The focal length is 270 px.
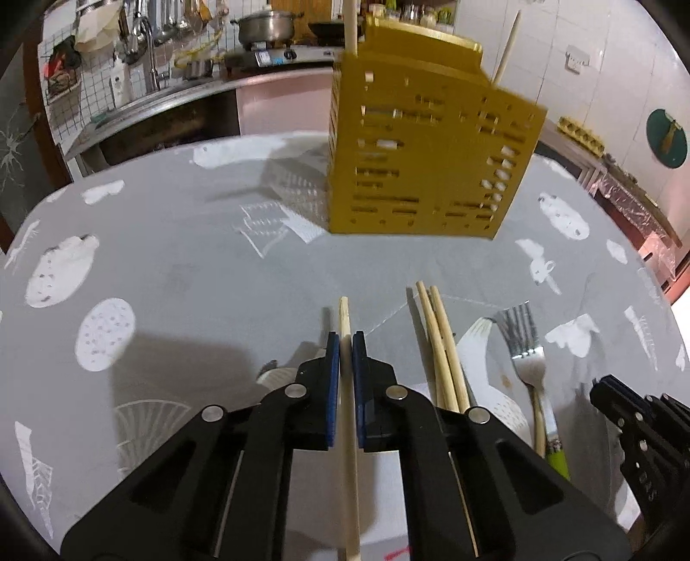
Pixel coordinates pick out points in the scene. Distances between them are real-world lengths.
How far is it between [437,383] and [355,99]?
0.164 metres

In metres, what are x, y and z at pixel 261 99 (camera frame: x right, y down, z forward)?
(-0.312, -0.655, 0.805)

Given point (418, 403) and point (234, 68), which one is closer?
point (418, 403)

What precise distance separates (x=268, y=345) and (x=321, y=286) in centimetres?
5.1

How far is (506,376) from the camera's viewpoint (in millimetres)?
136

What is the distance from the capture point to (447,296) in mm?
173

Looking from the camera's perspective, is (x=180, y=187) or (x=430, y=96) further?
(x=180, y=187)

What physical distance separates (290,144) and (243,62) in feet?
2.988

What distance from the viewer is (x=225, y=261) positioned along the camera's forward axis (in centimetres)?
17.4

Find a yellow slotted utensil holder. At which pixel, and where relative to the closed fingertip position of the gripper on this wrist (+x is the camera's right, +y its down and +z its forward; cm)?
(431,160), offset (5.8, -11.1, 3.0)

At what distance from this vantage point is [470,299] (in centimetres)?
17.2

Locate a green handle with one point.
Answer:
(557, 462)

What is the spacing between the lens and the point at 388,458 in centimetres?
10.7

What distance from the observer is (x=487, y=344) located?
5.89 inches

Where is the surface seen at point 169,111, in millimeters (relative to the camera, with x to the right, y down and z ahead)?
(-594, -552, 630)

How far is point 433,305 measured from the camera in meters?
0.161

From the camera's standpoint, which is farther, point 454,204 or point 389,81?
point 454,204

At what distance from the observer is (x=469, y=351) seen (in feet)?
0.480

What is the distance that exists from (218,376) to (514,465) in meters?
0.139
